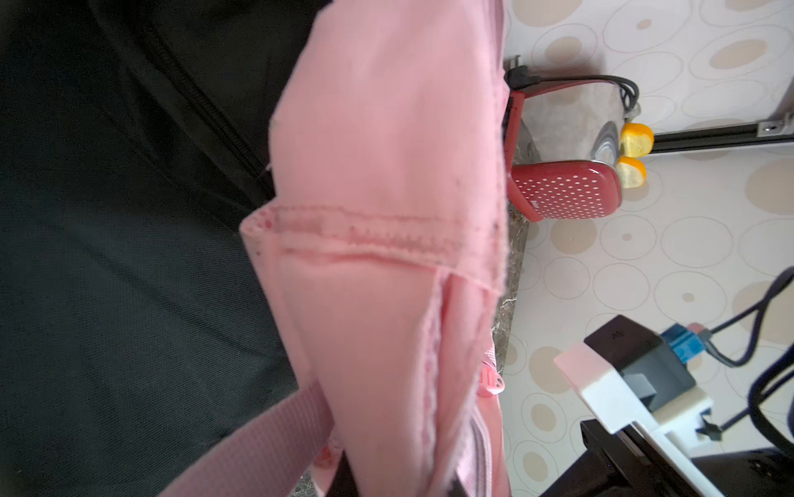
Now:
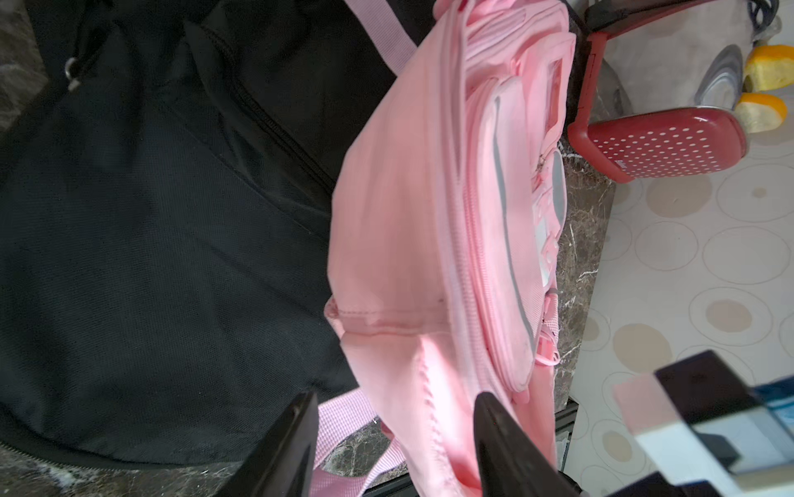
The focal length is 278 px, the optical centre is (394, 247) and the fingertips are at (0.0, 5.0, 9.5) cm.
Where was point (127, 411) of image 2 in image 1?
out of view
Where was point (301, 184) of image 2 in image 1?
[227, 168]
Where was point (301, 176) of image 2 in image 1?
[227, 159]
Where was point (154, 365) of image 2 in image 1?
out of view
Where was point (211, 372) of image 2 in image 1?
[53, 435]
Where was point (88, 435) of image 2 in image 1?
out of view
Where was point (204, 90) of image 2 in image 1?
[97, 20]
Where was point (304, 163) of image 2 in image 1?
[234, 146]
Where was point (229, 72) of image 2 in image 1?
[136, 10]
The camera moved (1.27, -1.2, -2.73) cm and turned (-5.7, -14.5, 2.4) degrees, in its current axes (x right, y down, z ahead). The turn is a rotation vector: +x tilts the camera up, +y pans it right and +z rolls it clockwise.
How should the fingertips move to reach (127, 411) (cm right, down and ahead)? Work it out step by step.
In image 1: out of view, so can't triangulate
Depth ~ 15.7 cm
Right of the camera ~ -15.2 cm
Down from the camera ~ 8.7 cm
From the fingertips = (right, down, depth) - fingertips = (-15.2, 8.7, 15.7) - (0.0, 5.0, 9.5) = (-15.2, 3.7, 6.2) cm
Between the fingers? no
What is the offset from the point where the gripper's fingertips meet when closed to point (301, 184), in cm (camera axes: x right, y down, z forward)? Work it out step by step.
In image 1: (227, 168)
Lens distortion: small
With the camera's turn undone = (227, 168) rotated by (5.7, 14.5, -2.4) degrees = (305, 153)
Disparity in y = 153 - 184 = -31 px
Pixels from centre = 153 - 247 = -94 px
Depth = (focal length * move down - pixels from centre * move ahead) / disparity = (278 * (-1.2) - (-94) * (-2.73)) / (-31) = (-333.6 - 256.62) / (-31) = -590.22 / (-31) = 19.0 cm
Right of the camera ~ -6.4 cm
Down from the camera ~ -4.0 cm
From the fingertips = (right, down, depth) - fingertips = (-6.4, -4.0, 19.0) - (0.0, 5.0, 9.5) = (-6.4, -9.0, 9.5) cm
Between the fingers? no
